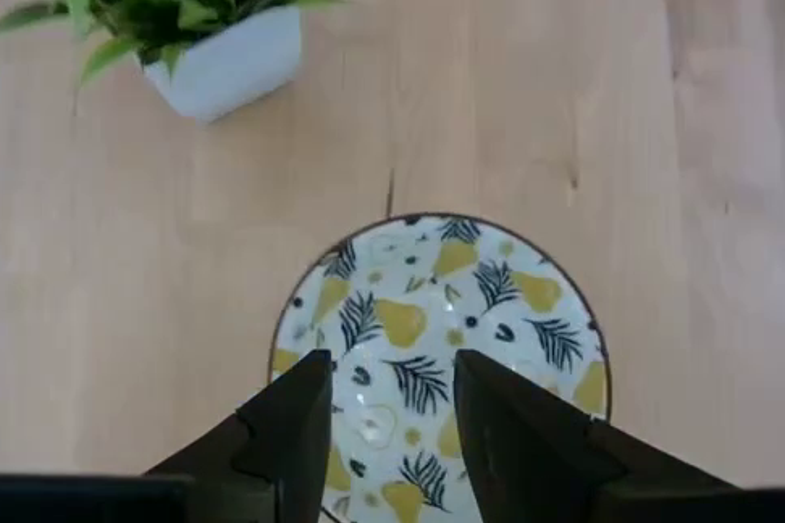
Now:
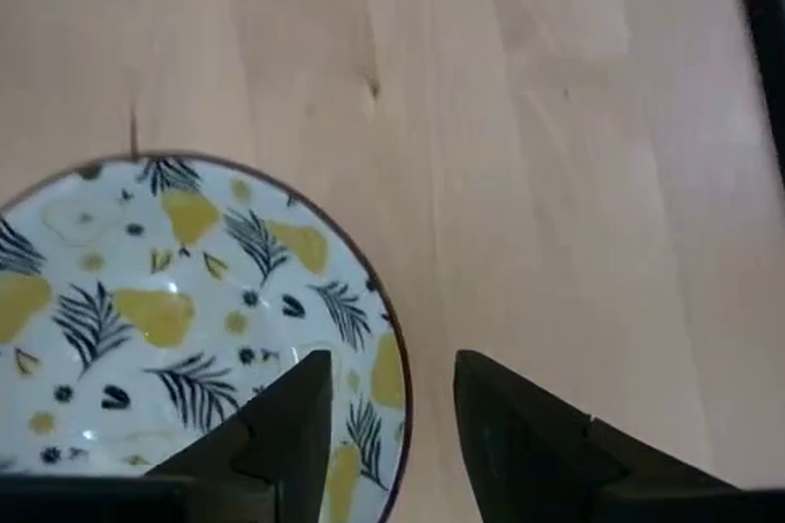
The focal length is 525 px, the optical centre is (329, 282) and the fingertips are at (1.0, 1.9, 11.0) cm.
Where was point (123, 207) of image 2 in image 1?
[416, 245]
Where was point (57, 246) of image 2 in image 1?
[365, 263]
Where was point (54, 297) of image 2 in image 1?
[345, 297]
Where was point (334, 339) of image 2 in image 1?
[538, 360]
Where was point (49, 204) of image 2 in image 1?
[377, 236]
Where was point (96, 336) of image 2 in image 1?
[357, 329]
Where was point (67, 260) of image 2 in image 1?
[364, 274]
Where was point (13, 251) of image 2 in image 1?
[346, 262]
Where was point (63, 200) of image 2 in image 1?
[386, 235]
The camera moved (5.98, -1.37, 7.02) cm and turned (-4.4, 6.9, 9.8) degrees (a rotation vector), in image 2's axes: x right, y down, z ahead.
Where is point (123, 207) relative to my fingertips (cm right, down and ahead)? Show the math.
In image 1: (416, 245)
Lens distortion: small
Without the rotation = (416, 245) rotated by (4.4, -6.9, -9.8) degrees = (342, 196)
Parallax in x = 342 - 123 = 219 px
Pixels from centre = 342 - 329 = 13 px
Depth = (focal length · move right - pixels from centre · move ahead) / parallax = (525 · 5.98 - 13 · 7.02) / 219 = (3139.5 - 91.26) / 219 = 3048.24 / 219 = 13.9 cm
Right of the camera = (x - centre x) · depth / focal length = (123 - 329) · 13.9 / 525 = -5.5 cm
Down from the camera = (y - centre y) · depth / focal length = (207 - 282) · 13.9 / 525 = -2.0 cm
Offset = (right, down, depth) - fingertips = (-5.5, -2.0, 13.9) - (1.0, 1.9, 11.0) = (-6.5, -3.9, 2.9) cm
Would the fingertips close on that exact spot? no
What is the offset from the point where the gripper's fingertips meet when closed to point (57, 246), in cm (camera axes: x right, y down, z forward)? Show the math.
In image 1: (365, 263)
Lens distortion: small
Without the rotation = (365, 263) rotated by (4.4, -6.9, -9.8) degrees = (295, 222)
Parallax in x = 295 - 57 = 238 px
Pixels from centre = 295 - 329 = -34 px
Depth = (focal length · move right - pixels from centre · move ahead) / parallax = (525 · 5.98 - (-34) · 7.02) / 238 = (3139.5 - (-238.68)) / 238 = 3378.18 / 238 = 14.2 cm
Right of the camera = (x - centre x) · depth / focal length = (57 - 329) · 14.2 / 525 = -7.4 cm
Down from the camera = (y - centre y) · depth / focal length = (246 - 282) · 14.2 / 525 = -1.0 cm
Offset = (right, down, depth) - fingertips = (-7.4, -1.0, 14.2) - (1.0, 1.9, 11.0) = (-8.4, -2.9, 3.2) cm
Would the fingertips close on that exact spot? no
